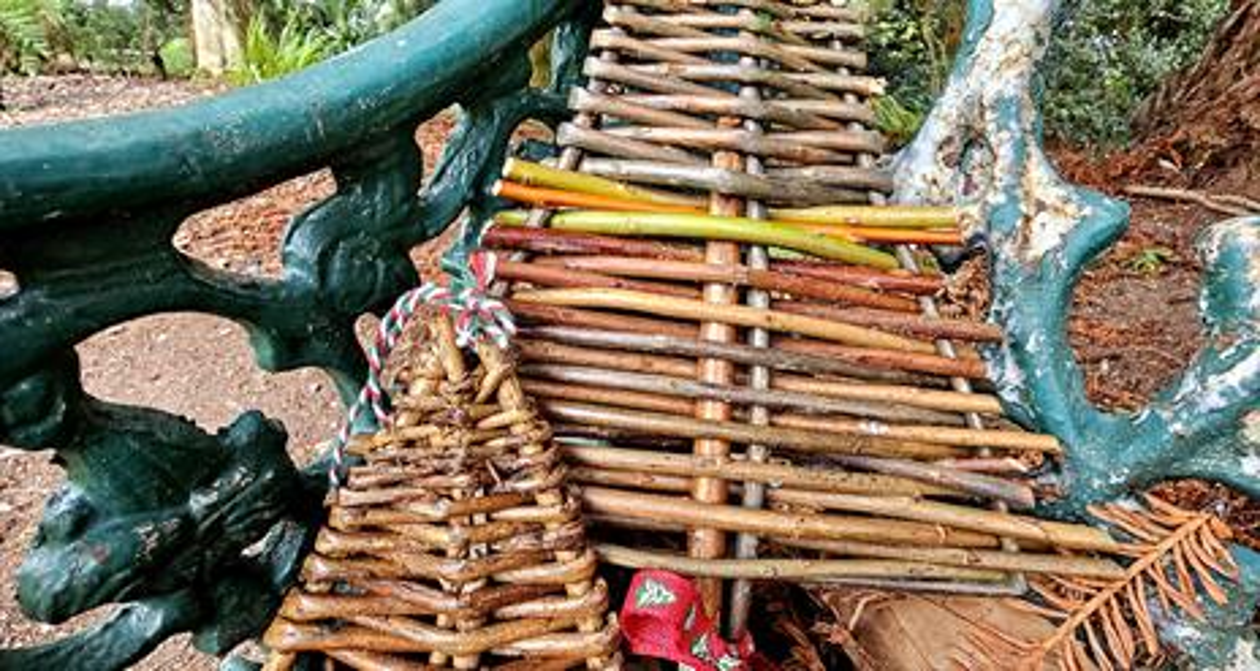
**Question:** From the twisted rope tie located at (397, 319), how far is the horizontal wooden rod located at (921, 555) in cm?
**Answer:** 31.0

**Question:** Ignore everything else; how wide is the yellow painted stick located at (720, 232) in cm?
**Answer:** 1.1

**Question:** How far is the twisted rope tie from me, looking through this camera in cm?
**Answer:** 84.5

**Question:** Depth estimate for the yellow painted stick located at (720, 232), please. (in cm)
**Answer:** 94.6

**Question:** Calculate the distance from the wooden stick located at (715, 373) to the orange painted stick located at (582, 199). (in cm)
**Answer:** 14.4

